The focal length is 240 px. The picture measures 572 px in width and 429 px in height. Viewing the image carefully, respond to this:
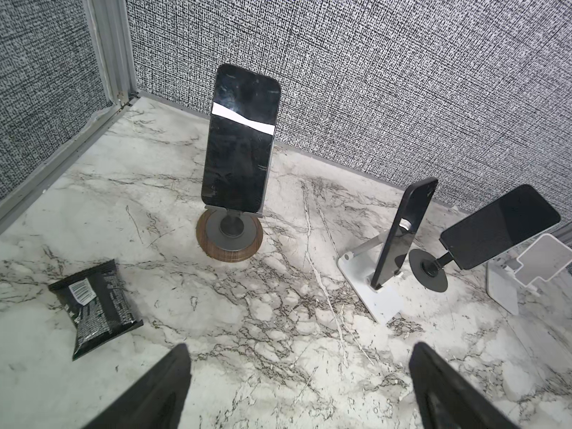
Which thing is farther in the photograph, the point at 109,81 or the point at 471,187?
the point at 471,187

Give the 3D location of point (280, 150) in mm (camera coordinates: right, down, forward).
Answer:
(-8, -127, 515)

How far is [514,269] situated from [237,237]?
52.7cm

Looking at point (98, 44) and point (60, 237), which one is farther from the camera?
point (98, 44)

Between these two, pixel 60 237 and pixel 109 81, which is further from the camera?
pixel 109 81

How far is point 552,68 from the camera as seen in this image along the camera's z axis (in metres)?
0.42

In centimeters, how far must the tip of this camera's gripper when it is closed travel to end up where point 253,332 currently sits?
21.4

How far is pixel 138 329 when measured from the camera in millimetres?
256

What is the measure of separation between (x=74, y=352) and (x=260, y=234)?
22.4 centimetres

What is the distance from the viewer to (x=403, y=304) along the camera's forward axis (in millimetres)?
367

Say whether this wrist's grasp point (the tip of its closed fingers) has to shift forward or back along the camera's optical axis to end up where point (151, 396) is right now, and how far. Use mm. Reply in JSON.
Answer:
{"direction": "back", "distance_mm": 21}

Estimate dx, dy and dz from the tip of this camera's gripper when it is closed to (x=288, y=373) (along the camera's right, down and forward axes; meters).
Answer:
(-0.001, 0.118, 0.178)

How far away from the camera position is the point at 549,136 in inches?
19.74

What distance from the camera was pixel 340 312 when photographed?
0.33 m

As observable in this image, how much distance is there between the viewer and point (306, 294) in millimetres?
335

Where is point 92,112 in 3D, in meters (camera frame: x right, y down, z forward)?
(-0.360, -0.177, 0.473)

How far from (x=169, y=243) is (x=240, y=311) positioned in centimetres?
12.5

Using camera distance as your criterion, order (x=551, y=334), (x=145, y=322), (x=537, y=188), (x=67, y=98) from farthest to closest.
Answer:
1. (x=537, y=188)
2. (x=551, y=334)
3. (x=67, y=98)
4. (x=145, y=322)

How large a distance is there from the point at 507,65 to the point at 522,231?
0.30 metres

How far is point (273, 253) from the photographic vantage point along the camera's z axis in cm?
35.9

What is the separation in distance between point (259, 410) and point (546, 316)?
61.9 cm

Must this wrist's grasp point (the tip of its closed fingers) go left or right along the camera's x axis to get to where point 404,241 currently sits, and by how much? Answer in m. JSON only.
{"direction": "right", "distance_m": 0.152}

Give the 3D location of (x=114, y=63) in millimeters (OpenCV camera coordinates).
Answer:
(-316, -261, 471)

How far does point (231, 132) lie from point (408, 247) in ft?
0.89

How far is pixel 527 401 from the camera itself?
0.34 m

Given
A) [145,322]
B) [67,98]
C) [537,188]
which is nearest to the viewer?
[145,322]

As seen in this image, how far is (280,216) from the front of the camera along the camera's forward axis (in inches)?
15.95
